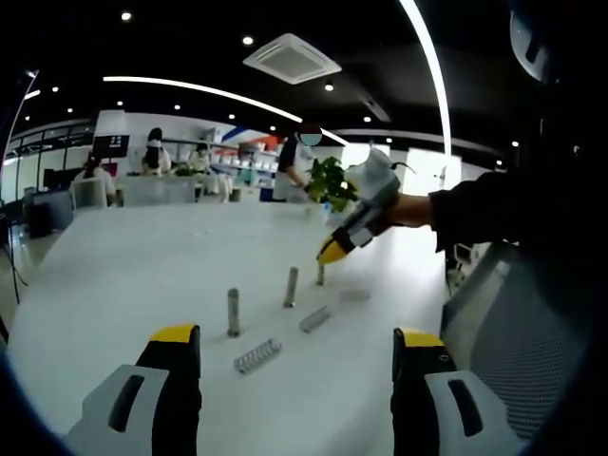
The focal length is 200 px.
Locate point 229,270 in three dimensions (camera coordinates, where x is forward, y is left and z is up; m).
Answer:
(0.349, 0.133, -0.066)

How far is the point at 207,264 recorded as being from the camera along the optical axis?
353 millimetres

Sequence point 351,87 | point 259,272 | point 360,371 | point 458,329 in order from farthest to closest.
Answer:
point 351,87 > point 259,272 > point 458,329 > point 360,371

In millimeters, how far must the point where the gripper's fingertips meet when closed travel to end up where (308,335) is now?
119

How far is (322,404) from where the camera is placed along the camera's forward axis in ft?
0.415

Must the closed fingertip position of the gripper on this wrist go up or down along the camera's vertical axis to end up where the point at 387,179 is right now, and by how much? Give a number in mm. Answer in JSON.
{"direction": "up", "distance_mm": 141}

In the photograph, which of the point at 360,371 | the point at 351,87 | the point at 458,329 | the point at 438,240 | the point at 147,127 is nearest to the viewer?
the point at 360,371

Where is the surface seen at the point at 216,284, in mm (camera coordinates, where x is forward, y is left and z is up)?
(292, 136, -79)

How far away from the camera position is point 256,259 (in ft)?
1.368

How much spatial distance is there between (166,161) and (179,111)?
114.31 inches

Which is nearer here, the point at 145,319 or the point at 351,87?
the point at 145,319

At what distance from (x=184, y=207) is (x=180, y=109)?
4270 millimetres

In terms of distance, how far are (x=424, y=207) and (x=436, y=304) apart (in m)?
0.190

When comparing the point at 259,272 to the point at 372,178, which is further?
the point at 259,272

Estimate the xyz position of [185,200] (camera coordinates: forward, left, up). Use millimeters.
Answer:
(1024, 679, 195)

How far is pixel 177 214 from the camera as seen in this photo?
0.724 meters

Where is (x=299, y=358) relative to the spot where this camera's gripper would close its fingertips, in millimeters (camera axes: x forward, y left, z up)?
(65, 6, -70)

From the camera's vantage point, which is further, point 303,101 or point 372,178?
point 303,101

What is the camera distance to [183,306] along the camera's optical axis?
0.220 metres

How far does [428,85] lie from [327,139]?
3494 millimetres

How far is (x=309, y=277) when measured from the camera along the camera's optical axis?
1.220 feet

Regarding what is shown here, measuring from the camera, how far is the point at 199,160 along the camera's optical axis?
324.5 cm

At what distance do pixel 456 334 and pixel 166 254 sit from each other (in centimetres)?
54.8

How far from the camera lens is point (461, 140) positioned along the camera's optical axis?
2.803m

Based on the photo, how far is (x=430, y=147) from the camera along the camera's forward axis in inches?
143.50

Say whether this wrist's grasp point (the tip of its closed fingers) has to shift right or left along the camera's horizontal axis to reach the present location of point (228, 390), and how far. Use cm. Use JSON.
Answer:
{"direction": "left", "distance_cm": 6.6}

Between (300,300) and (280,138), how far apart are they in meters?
5.532
